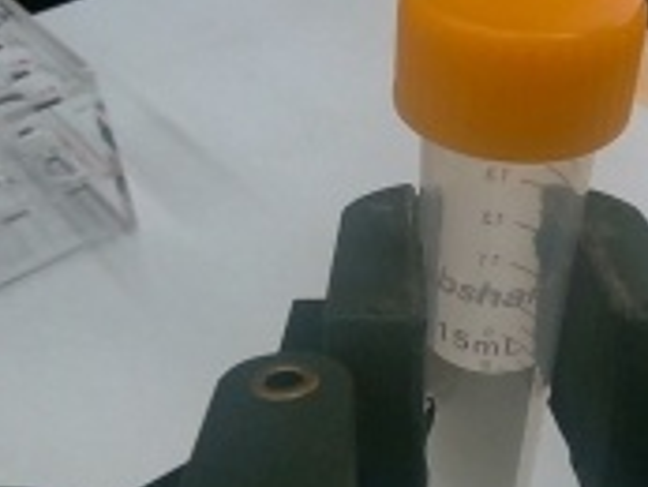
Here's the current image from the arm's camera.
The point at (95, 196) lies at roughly 328mm from the camera.
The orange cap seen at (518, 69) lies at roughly 61mm from the camera.
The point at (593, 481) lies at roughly 79mm from the camera.
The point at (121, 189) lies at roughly 331mm from the camera.
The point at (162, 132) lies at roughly 393mm from the camera.
